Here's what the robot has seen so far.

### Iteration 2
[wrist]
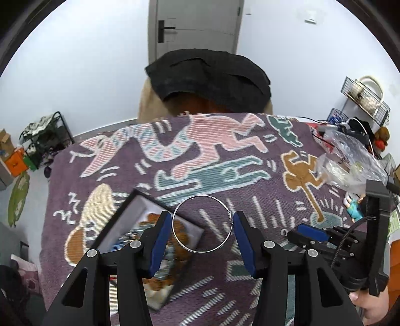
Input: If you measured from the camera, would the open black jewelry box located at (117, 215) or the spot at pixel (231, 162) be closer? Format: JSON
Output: {"result": "open black jewelry box located at (117, 215)"}
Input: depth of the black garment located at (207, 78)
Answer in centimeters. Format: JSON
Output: {"result_cm": 46.5}

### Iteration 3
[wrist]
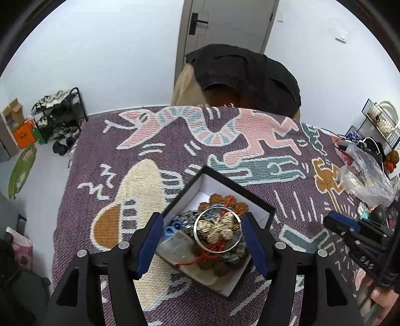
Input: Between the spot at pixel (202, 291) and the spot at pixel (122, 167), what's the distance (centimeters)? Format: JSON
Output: {"result_cm": 22.1}
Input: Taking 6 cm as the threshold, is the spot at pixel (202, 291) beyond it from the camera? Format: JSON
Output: {"result": true}
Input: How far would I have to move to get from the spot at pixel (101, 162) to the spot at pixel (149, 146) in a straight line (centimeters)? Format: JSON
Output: {"result_cm": 9.5}
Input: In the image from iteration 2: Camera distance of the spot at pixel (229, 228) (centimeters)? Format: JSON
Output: {"result_cm": 22.2}
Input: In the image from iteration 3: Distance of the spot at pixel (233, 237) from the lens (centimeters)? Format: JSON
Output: {"result_cm": 15.8}
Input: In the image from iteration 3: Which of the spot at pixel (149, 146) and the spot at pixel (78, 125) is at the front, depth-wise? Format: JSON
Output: {"result": "spot at pixel (149, 146)"}
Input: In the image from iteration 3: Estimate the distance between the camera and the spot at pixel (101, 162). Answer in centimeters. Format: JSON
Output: {"result_cm": 23.0}
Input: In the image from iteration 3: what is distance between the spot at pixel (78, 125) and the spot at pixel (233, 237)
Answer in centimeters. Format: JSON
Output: {"result_cm": 172.2}
